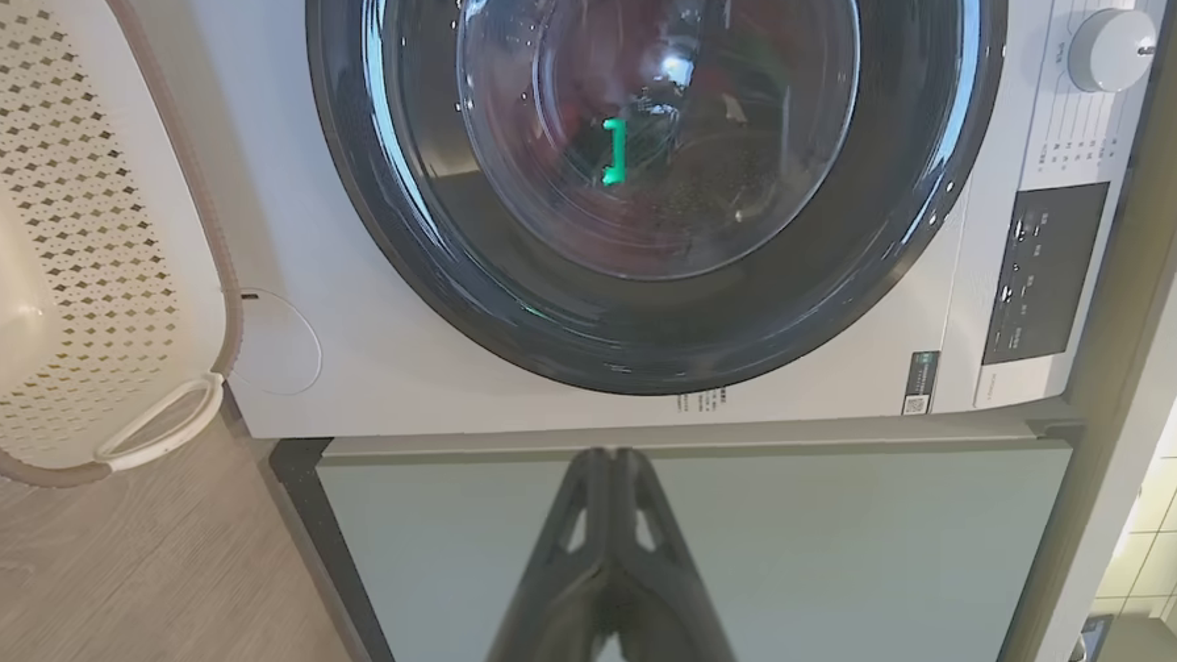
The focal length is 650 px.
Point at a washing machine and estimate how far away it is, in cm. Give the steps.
Position in the image: (681, 177)
Endpoints: (249, 186), (1119, 186)
Size in pixels = 1119 - 249 = 870 px
Actual size ≈ 71.2 cm
Depth = focal length * actual size / size in pixels = 650 * 71.2 / 870 = 53.2 cm
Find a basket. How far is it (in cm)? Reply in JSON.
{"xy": [16, 302], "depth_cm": 46.0}
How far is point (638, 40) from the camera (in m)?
0.490
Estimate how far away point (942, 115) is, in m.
0.472
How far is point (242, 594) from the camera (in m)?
0.705
